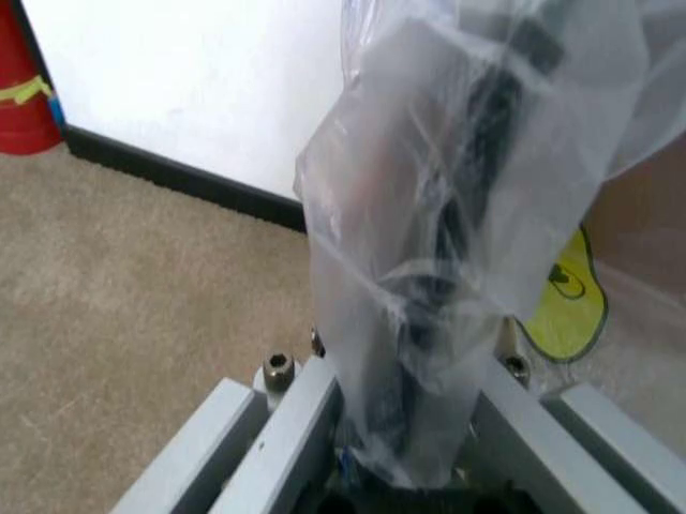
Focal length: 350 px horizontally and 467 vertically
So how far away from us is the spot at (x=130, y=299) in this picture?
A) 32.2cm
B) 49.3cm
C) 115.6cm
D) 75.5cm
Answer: B
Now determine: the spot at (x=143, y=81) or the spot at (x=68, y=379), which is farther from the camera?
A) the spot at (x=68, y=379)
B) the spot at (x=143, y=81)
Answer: B
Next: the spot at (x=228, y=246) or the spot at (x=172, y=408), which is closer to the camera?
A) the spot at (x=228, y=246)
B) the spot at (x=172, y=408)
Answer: B
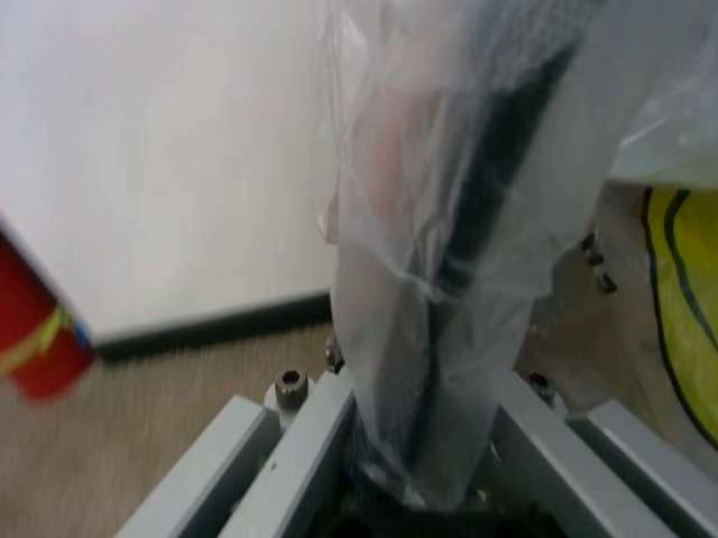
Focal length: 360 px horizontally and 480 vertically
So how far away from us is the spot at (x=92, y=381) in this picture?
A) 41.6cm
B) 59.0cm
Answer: B
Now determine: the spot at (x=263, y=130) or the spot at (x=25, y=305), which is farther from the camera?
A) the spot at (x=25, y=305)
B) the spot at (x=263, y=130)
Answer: A
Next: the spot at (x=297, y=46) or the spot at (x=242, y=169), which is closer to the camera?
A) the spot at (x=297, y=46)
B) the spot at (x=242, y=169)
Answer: A
